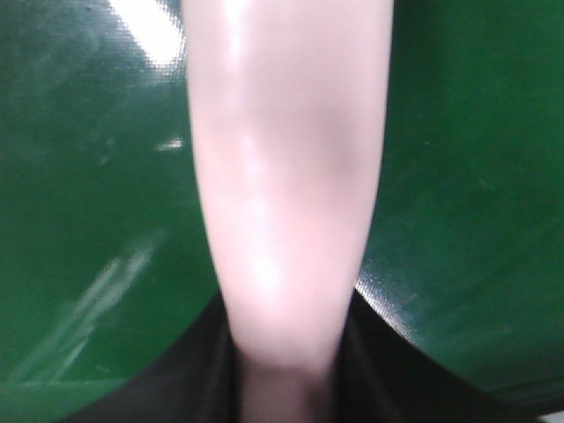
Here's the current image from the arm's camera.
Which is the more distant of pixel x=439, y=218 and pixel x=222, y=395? pixel x=439, y=218
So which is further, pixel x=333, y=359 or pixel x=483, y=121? pixel x=483, y=121
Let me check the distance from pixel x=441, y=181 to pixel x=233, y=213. approximately 102 millimetres
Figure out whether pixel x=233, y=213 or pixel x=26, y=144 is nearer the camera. pixel x=233, y=213
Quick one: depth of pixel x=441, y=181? approximately 161 millimetres
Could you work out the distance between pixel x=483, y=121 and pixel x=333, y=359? approximately 102 millimetres
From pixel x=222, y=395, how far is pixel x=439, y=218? approximately 117 millimetres
